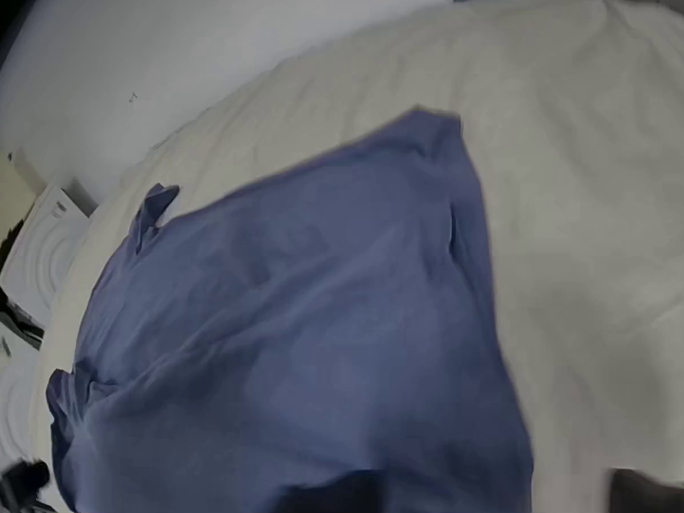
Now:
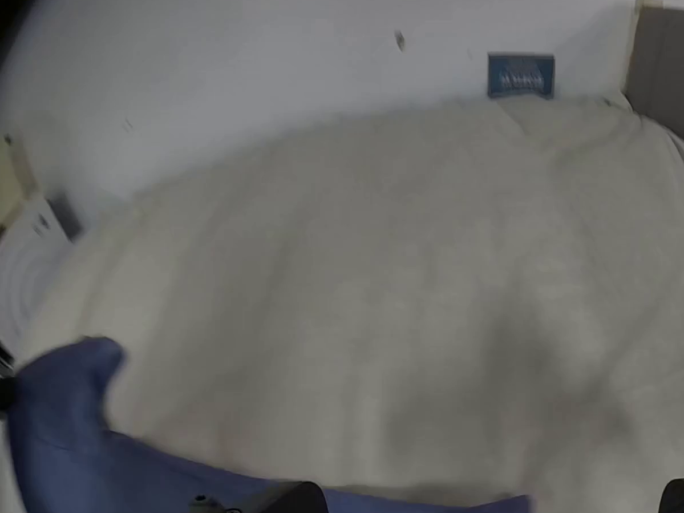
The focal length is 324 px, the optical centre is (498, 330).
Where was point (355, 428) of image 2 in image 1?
[347, 123]
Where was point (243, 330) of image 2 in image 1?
[272, 126]
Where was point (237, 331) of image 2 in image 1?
[266, 129]
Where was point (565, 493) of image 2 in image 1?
[481, 114]
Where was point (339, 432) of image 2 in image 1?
[336, 129]
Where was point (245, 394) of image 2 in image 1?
[272, 145]
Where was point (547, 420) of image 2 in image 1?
[470, 92]
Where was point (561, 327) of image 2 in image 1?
[484, 64]
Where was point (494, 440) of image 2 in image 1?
[435, 103]
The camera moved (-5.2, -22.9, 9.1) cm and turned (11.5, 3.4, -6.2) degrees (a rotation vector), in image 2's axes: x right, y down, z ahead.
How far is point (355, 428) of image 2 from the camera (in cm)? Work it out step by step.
In image 1: (347, 123)
Lens distortion: too large to triangulate
Depth by eye ≈ 19.2 cm
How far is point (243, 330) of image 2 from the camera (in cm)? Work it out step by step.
In image 1: (272, 126)
Lens distortion: too large to triangulate
Depth by eye ≈ 23.4 cm
